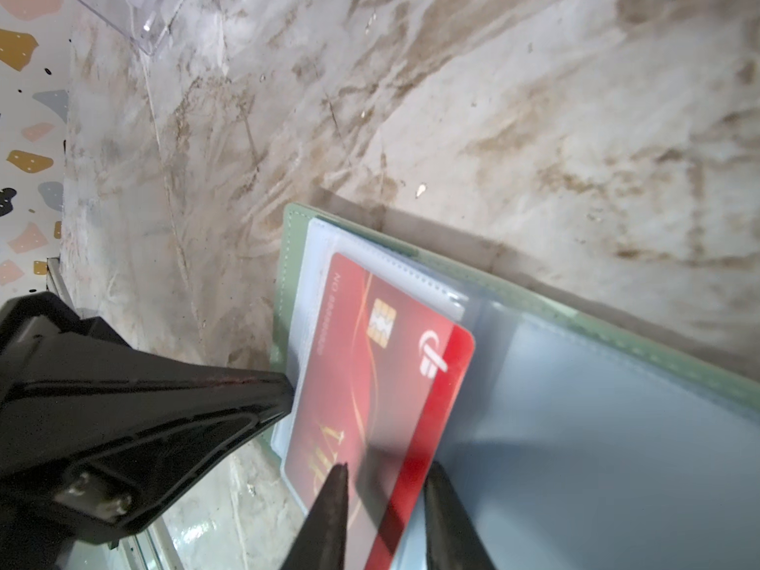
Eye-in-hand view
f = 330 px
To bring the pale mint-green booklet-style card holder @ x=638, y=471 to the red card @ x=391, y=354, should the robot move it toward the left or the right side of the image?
Left.
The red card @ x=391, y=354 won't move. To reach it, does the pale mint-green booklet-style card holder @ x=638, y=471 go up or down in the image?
Up.
